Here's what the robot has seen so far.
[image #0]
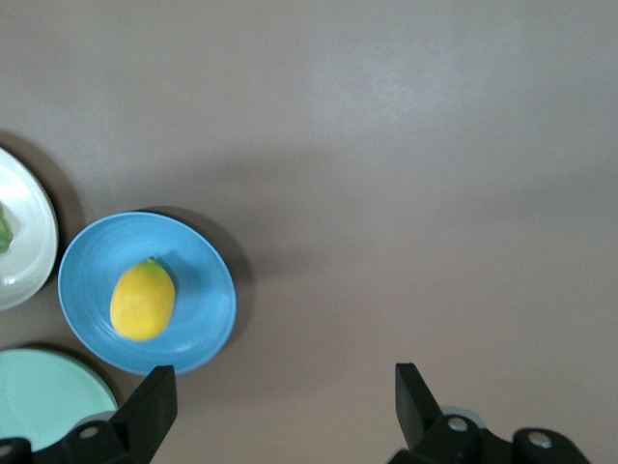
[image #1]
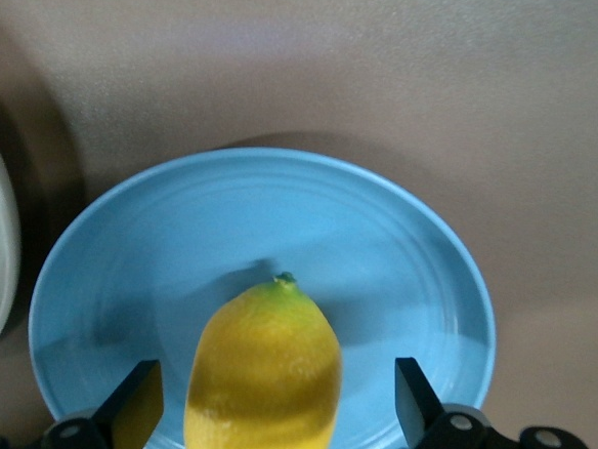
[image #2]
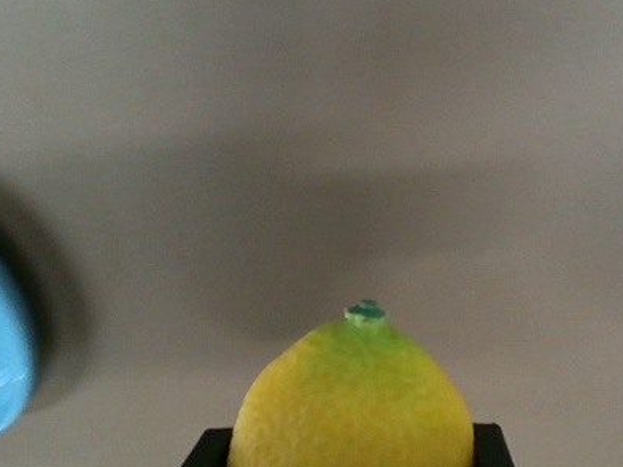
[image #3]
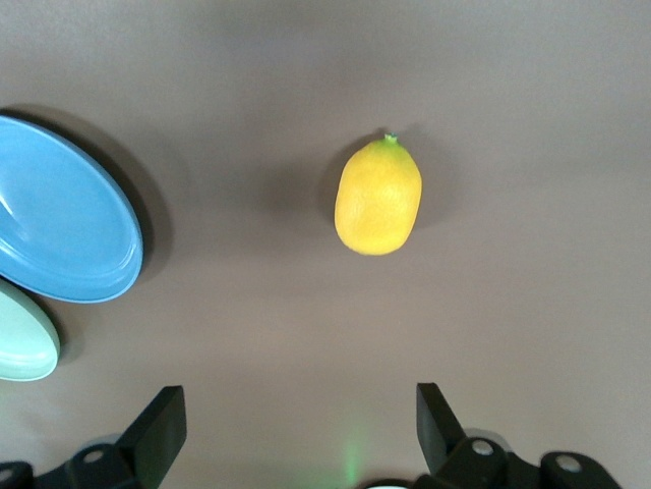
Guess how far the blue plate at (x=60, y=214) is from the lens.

37.3 centimetres

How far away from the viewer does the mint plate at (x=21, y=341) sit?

50.8 centimetres

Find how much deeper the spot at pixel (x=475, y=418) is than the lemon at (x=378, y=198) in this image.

21.6 centimetres

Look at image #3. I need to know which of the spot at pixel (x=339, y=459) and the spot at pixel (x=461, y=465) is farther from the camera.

the spot at pixel (x=339, y=459)

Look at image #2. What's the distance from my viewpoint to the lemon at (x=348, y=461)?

12.2 centimetres

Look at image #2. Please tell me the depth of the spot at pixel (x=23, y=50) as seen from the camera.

27.1 centimetres

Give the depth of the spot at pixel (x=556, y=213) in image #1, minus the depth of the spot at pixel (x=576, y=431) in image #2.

-13.5 centimetres

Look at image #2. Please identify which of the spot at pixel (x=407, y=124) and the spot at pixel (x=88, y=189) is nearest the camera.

the spot at pixel (x=407, y=124)

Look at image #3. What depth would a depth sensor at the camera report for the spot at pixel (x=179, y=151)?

32.5 centimetres

